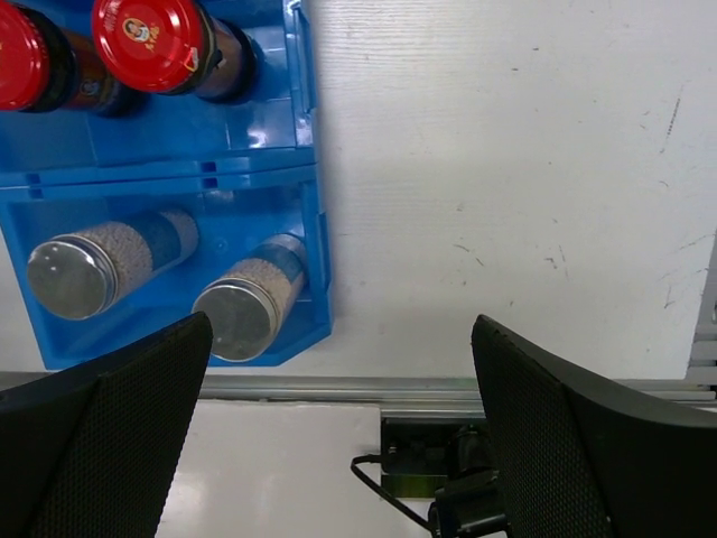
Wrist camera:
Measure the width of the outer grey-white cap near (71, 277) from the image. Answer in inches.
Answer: I'd estimate 2 inches.
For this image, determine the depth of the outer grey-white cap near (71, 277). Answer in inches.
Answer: I'd estimate 11 inches.
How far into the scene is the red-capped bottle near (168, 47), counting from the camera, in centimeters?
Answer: Roughly 26 centimeters.
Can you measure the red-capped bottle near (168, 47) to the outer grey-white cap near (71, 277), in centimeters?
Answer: I'd say 16 centimeters.
